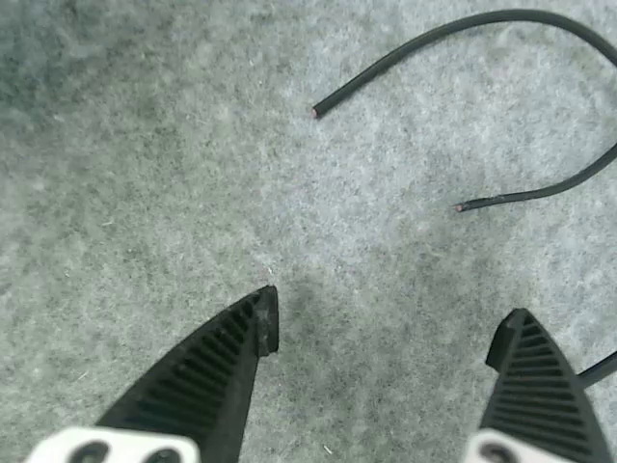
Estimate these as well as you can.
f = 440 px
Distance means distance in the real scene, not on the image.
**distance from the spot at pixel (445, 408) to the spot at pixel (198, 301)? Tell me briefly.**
I'd say 10.8cm.

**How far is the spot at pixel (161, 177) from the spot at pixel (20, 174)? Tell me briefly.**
Somewhere around 4.3cm.

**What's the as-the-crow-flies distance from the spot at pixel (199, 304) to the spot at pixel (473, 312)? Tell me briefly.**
Best guess: 10.8cm.

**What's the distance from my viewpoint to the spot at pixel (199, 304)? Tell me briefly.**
Close to 15.5cm.

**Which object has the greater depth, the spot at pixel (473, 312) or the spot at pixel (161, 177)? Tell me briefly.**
The spot at pixel (473, 312) is farther.

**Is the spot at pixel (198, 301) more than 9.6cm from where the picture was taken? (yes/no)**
Yes.

